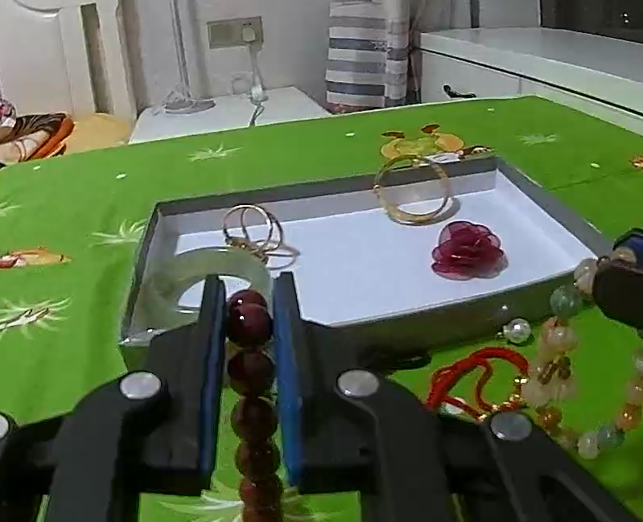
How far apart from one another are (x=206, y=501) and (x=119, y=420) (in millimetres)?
143

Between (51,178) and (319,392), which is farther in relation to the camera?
(51,178)

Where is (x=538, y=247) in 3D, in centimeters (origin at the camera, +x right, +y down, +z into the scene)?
(15.8, -0.4, 33.9)

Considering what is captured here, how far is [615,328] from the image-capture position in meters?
0.260

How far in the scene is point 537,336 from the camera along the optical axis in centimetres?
26.4

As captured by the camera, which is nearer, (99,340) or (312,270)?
(99,340)

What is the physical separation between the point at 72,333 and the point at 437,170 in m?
0.297

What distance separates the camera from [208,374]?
0.089 metres

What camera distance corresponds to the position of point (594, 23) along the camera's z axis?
1.052 m

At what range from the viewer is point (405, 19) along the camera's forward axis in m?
1.026

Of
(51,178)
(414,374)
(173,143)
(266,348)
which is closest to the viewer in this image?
(266,348)

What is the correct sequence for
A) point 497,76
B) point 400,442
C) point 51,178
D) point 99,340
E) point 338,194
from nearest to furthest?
point 400,442 < point 99,340 < point 338,194 < point 51,178 < point 497,76

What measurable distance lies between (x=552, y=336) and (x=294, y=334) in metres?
0.095

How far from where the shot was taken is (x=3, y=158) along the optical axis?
3.211 ft

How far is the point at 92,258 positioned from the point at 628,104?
63.5 centimetres

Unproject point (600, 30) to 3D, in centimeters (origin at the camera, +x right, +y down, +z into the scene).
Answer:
(75.6, -54.9, 104.8)

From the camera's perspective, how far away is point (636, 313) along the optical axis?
0.114m

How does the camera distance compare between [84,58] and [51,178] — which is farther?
[84,58]

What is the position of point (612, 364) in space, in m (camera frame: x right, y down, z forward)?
(0.160, 0.063, 0.236)

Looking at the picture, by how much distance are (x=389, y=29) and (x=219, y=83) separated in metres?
0.661

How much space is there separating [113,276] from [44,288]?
54 millimetres

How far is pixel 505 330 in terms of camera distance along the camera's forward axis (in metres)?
0.261

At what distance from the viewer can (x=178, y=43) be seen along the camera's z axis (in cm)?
139.1
